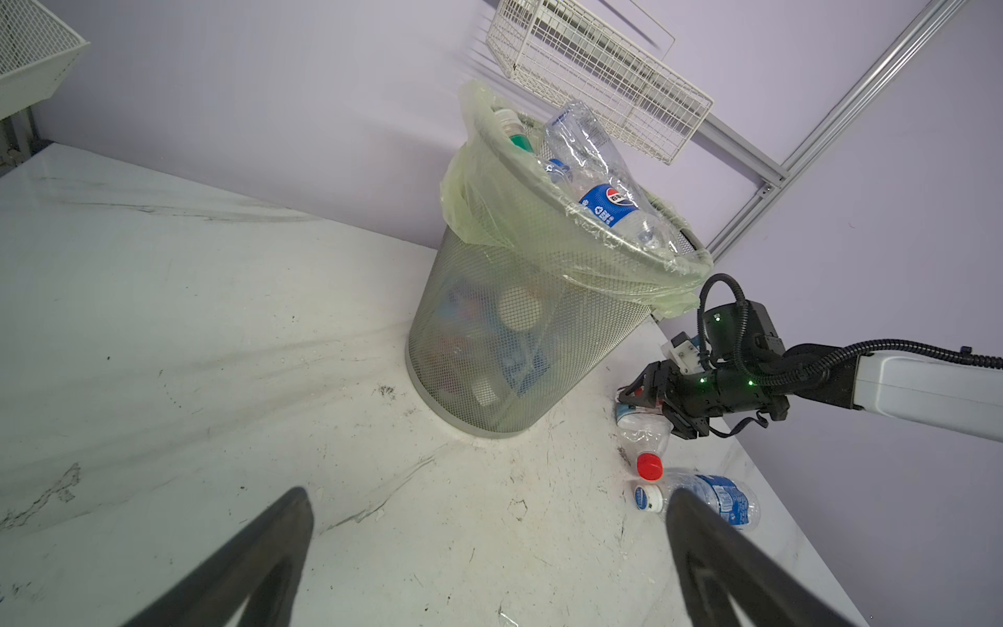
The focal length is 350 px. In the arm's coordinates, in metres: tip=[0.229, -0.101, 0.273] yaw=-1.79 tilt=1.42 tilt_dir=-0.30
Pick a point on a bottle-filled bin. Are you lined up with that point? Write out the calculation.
Bottle-filled bin: pixel (522, 347)
Spot straight below the gripper: below the image
Offset right in the image ≈ 0.084 m
Offset up in the image ≈ 0.207 m
Image right, in the arm's axes = (cos(yaw), sin(yaw)) = (cos(-1.79), sin(-1.79)) = (-0.217, -0.976)
Image up, in the arm's axes = (-sin(yaw), cos(yaw)) = (0.976, -0.217)
Move = offset right · image right + offset up · image up = 0.084 · (-0.217, -0.976) + 0.207 · (0.976, -0.217) = (0.184, -0.127) m
Target = tip + move = (0.229, -0.101) + (0.184, -0.127) = (0.413, -0.228) m
Length of the move = √(0.184² + (-0.127)²) = 0.224 m
Lined up (within 0.02 m)? 0.224 ≥ 0.02, so no
